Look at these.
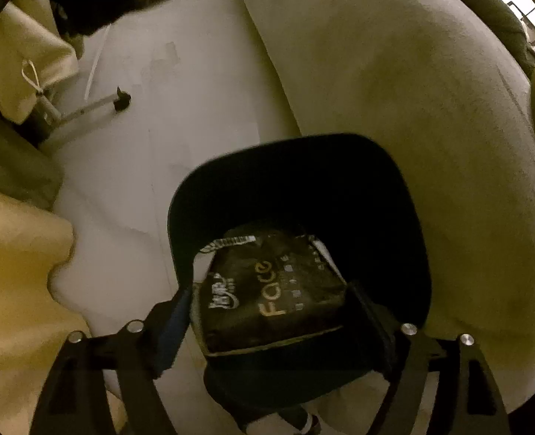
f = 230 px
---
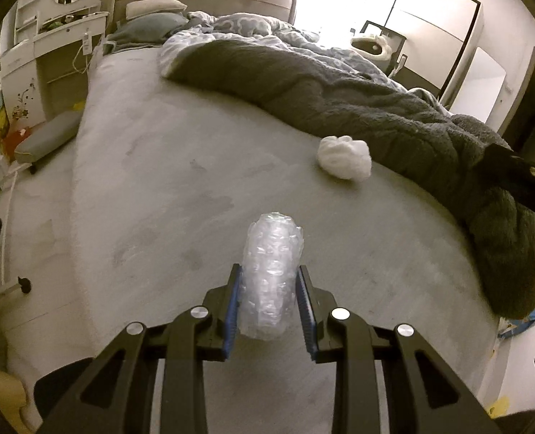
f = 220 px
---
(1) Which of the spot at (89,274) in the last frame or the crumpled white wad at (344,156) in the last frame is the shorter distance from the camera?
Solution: spot at (89,274) in the last frame
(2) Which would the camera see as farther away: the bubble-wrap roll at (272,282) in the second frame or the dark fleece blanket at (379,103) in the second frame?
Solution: dark fleece blanket
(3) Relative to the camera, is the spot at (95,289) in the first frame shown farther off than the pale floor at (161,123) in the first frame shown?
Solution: No.
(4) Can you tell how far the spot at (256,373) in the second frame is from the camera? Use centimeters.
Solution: 10.7
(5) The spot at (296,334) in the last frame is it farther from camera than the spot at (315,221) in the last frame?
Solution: No.
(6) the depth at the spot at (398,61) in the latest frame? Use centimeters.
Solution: 131.9
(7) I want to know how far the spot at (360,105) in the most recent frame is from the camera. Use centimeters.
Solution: 31.3
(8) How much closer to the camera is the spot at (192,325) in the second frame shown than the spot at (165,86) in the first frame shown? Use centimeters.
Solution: 40.1
